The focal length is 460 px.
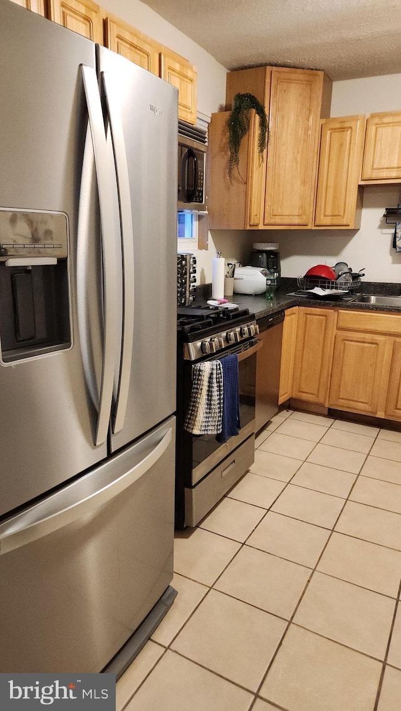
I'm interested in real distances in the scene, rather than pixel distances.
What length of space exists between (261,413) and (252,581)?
4.28ft

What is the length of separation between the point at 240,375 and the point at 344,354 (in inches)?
49.8

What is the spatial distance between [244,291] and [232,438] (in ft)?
4.75

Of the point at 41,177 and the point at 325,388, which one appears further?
the point at 325,388

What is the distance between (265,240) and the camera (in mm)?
4098

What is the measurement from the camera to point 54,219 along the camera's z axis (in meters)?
1.00

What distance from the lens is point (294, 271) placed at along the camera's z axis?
4086 millimetres

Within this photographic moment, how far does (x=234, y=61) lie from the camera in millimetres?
3182

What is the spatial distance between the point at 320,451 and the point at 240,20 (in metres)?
2.64

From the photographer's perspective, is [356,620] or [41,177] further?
[356,620]

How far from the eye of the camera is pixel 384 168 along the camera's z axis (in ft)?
10.7

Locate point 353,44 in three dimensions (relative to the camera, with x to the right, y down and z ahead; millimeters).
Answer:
(958, -1950, 2855)

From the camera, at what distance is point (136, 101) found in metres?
1.21

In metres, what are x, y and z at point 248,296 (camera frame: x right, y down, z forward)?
(0.37, -0.46, 3.51)

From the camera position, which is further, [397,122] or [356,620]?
[397,122]

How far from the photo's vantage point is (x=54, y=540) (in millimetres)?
1118

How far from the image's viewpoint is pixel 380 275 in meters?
3.74

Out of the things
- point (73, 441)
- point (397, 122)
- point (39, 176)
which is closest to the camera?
point (39, 176)

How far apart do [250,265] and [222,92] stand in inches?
52.0

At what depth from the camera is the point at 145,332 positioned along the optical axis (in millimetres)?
1392

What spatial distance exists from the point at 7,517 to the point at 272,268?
10.4ft

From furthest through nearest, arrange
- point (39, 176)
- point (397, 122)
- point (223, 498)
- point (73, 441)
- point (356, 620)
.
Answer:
point (397, 122)
point (223, 498)
point (356, 620)
point (73, 441)
point (39, 176)

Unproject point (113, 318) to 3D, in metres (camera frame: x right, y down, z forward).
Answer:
(-0.23, -0.10, 1.19)
